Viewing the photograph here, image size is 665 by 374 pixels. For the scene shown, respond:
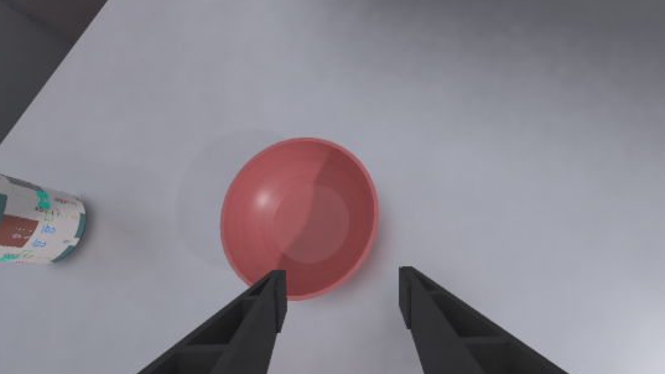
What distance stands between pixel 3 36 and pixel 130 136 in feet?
7.68

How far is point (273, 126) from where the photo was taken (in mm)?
318

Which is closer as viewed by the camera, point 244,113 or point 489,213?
point 489,213

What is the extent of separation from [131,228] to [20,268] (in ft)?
0.38

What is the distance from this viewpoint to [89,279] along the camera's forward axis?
1.036ft

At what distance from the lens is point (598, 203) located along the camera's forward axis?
0.24 m

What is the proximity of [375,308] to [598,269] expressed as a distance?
15.1 centimetres

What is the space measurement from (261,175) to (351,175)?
0.07m

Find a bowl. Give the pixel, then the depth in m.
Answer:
[300, 216], 0.283 m

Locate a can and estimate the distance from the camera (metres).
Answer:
(9, 218), 0.269 metres

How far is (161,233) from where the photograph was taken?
0.31 metres

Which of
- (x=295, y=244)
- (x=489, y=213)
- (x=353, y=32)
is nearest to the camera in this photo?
(x=489, y=213)

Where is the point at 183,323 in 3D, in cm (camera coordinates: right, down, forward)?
(-11.7, 10.8, 28.4)

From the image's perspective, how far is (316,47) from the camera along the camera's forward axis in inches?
13.10

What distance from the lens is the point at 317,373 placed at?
251 mm

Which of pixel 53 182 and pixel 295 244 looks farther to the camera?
pixel 53 182

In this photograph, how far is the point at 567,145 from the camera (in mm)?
255

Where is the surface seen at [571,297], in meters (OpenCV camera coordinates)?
(0.157, 0.073, 0.228)

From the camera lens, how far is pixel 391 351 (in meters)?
0.24
